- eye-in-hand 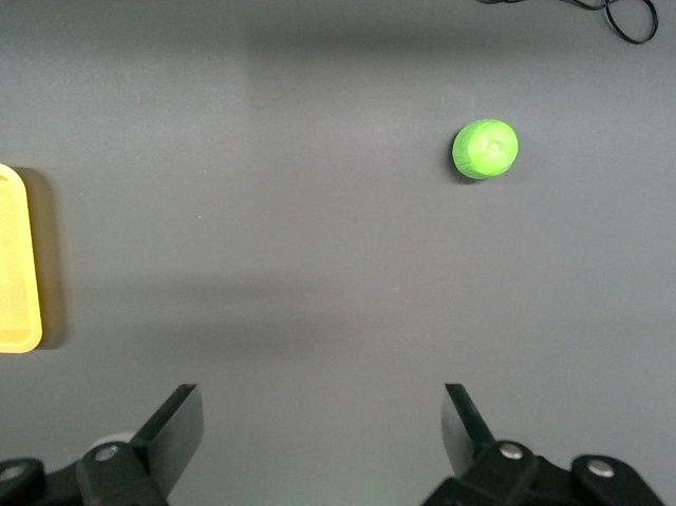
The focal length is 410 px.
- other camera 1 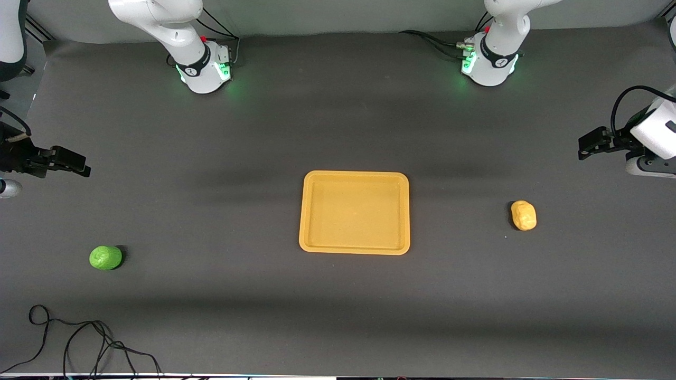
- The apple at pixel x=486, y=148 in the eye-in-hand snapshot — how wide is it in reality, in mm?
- 78 mm, roughly.
